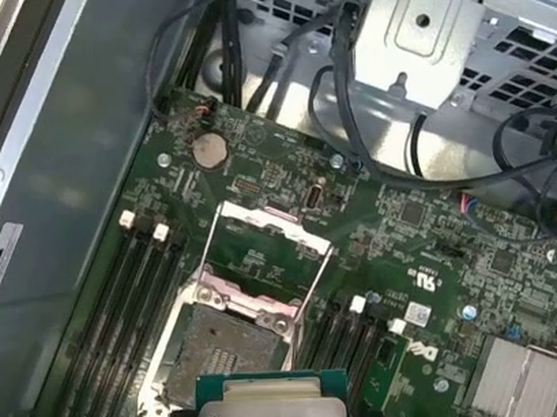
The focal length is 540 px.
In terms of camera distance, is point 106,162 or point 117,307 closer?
point 106,162

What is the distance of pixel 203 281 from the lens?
300 mm

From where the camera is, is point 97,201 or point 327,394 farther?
point 97,201

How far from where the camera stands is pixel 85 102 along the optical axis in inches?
8.27

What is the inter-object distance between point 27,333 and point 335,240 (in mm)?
171

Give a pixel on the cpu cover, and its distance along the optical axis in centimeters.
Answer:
[245,214], 26.8 centimeters

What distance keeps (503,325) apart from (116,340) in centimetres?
22.0

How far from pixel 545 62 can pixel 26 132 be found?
0.794 ft

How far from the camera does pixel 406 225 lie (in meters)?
0.317

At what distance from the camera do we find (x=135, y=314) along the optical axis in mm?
303

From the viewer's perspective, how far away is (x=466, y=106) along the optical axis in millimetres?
339

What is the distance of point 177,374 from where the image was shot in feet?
0.984

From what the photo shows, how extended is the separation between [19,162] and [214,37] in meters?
0.201

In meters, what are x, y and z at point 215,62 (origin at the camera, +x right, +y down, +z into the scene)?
(-0.039, -0.091, 0.337)

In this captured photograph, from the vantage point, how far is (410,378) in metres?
0.308

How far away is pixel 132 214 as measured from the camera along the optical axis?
293 millimetres

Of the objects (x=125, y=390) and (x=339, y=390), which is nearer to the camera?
(x=339, y=390)

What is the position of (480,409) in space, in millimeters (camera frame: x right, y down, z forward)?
(111, 111, 300)
